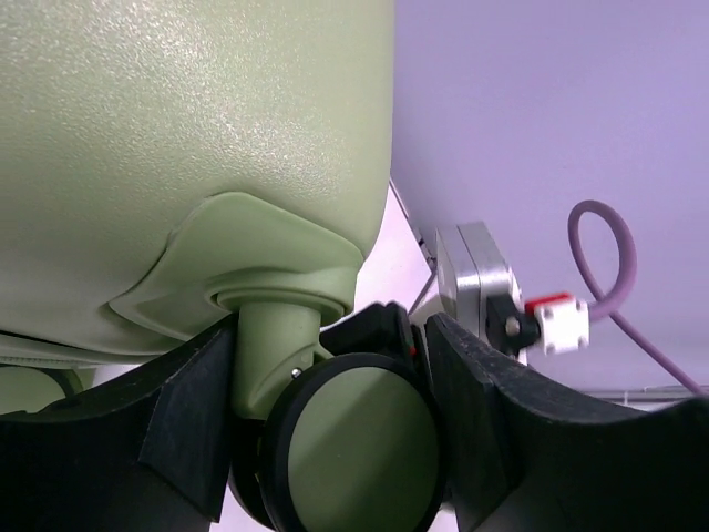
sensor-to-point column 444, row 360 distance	12.0 centimetres
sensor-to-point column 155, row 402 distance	7.8 centimetres
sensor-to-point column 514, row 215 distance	58.2 centimetres
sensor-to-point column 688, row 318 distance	55.8 centimetres
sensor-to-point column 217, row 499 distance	10.9 centimetres
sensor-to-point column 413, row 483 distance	12.5 centimetres
